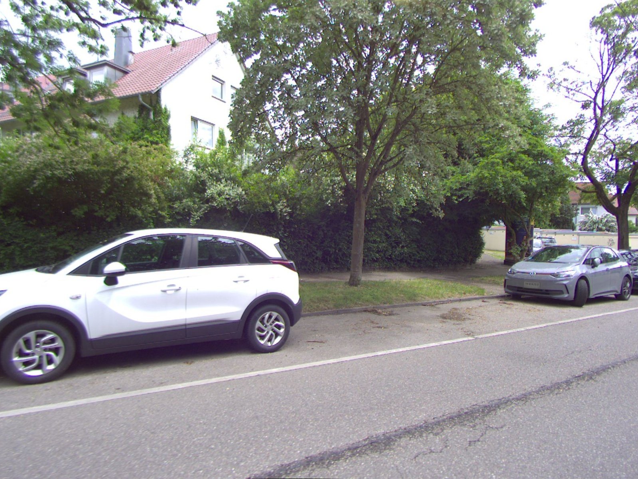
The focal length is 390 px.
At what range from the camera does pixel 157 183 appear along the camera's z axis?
1238 centimetres

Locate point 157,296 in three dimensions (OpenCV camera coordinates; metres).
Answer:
(-1.85, 0.63, 4.41)

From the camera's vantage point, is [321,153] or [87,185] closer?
[87,185]

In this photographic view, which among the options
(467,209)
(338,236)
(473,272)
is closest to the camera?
(338,236)

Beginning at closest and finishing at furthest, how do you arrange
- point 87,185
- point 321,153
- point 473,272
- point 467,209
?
point 87,185
point 321,153
point 473,272
point 467,209

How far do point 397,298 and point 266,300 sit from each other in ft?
16.2

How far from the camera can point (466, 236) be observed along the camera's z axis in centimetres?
1885

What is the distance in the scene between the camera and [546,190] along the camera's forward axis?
50.9 feet

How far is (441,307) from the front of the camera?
29.8 feet

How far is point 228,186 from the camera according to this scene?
38.3 ft

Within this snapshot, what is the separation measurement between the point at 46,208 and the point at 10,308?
24.2ft

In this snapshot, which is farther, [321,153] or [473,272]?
[473,272]

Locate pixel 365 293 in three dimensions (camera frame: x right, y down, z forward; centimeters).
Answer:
(109, 123, 932)

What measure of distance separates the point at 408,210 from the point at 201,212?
9221mm

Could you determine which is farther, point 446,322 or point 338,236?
point 338,236

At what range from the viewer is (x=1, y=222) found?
8.92m

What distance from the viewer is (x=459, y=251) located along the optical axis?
18.5 metres

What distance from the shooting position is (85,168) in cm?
902

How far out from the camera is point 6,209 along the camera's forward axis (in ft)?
29.6

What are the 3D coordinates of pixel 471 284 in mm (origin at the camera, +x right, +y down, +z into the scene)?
(4588, 1305, 12160)

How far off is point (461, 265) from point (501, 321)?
11.6 metres

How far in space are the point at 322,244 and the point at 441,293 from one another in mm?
4734

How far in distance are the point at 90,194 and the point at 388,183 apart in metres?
9.40
